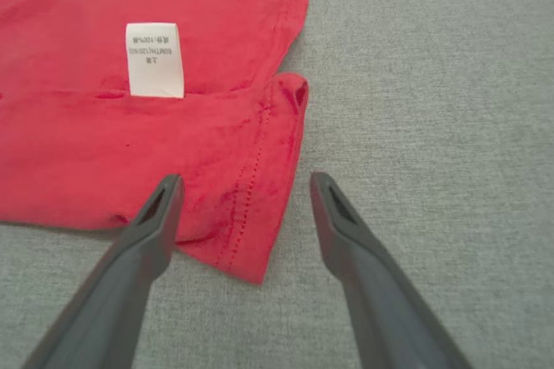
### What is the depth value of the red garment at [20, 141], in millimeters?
Estimated at 160mm.

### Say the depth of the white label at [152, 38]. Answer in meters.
Around 0.14m.

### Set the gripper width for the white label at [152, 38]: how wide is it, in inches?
It measures about 1in.

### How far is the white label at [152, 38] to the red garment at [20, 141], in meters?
Close to 0.09m.

